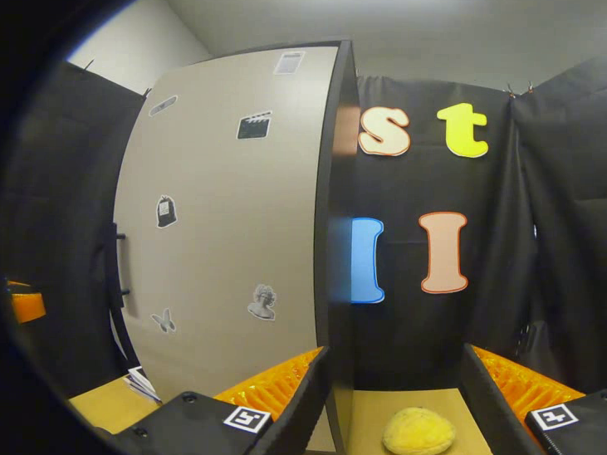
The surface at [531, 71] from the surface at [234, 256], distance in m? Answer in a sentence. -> From the surface at [531, 71] to the surface at [234, 256] it is 1.479 m.
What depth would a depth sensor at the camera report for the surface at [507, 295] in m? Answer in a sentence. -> The surface at [507, 295] lies at roughly 0.677 m from the camera.
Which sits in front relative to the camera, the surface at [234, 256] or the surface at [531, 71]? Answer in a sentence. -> In the comparison between the surface at [234, 256] and the surface at [531, 71], the closer to the camera is the surface at [234, 256].
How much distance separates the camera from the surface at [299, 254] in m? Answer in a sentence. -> Measured from the camera, the surface at [299, 254] is 0.333 m away.
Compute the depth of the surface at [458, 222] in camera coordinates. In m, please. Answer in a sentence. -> The surface at [458, 222] appears at a camera distance of 0.809 m.
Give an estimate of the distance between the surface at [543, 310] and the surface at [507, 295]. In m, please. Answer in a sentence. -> Going straight from the surface at [543, 310] to the surface at [507, 295] covers 0.148 m.
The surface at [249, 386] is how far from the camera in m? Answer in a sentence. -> Relative to the camera, the surface at [249, 386] sits at a depth of 0.105 m.
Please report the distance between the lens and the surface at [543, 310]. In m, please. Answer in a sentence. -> The z-distance from the camera to the surface at [543, 310] is 0.554 m.
